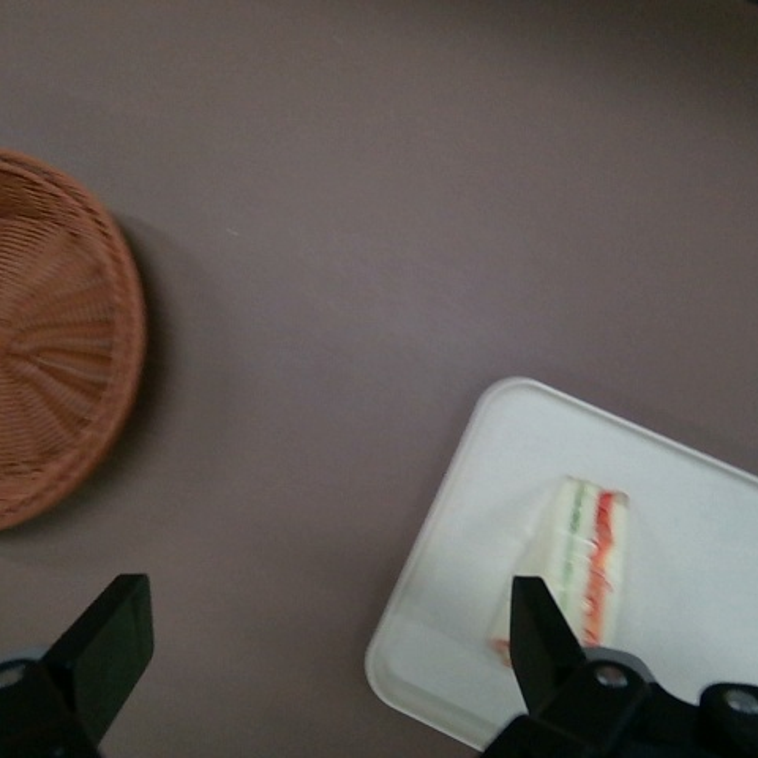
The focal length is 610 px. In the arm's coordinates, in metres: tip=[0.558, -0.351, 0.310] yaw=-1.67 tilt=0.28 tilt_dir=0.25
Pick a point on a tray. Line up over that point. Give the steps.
Tray: pixel (733, 602)
Where the gripper would land: (404, 494)
Offset right in the image: about 0.236 m
Offset up in the image: about -0.080 m
Image right, in the arm's axes = (cos(yaw), sin(yaw)) = (cos(-1.67), sin(-1.67)) = (-0.099, -0.995)
Image up, in the arm's axes = (-sin(yaw), cos(yaw)) = (0.995, -0.099)
Move = offset right * image right + offset up * image up = 0.236 * (-0.099, -0.995) + (-0.080) * (0.995, -0.099) = (-0.103, -0.227) m
Goal = tip + move = (0.558, -0.351) + (-0.103, -0.227) = (0.455, -0.578) m
Length of the move = sqrt((-0.103)^2 + (-0.227)^2) = 0.249 m
Lined up already (within 0.02 m)? 0.249 >= 0.02, so no
